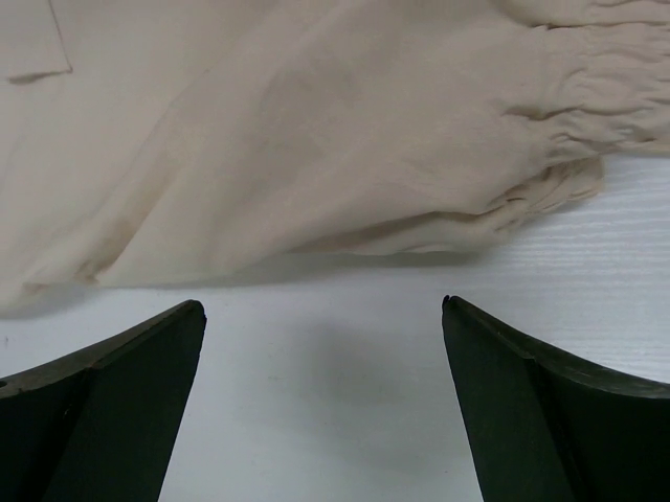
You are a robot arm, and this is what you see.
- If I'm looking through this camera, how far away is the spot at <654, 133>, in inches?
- about 4.7 inches
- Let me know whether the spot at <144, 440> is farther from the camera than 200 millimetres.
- no
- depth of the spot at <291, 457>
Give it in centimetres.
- about 25.9 centimetres
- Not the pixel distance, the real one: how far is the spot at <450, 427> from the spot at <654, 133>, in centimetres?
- about 16.3 centimetres
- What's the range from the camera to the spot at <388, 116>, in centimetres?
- about 13.3 centimetres
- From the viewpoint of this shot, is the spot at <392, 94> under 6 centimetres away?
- no
